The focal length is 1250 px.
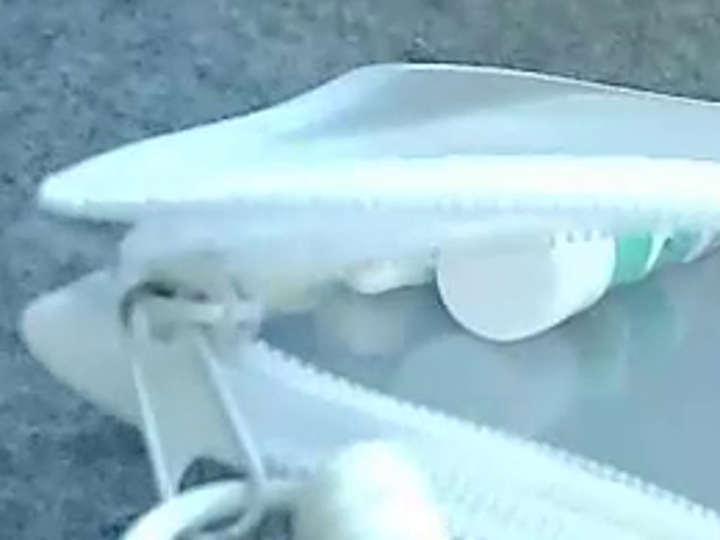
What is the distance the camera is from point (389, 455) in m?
0.112

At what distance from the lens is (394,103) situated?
1.026 feet

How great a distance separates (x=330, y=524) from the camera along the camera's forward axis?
108 mm

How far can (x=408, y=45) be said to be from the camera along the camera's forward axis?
1.075 ft

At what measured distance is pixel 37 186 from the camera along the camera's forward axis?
0.298 m

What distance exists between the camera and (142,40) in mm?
325

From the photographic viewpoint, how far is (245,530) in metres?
0.118
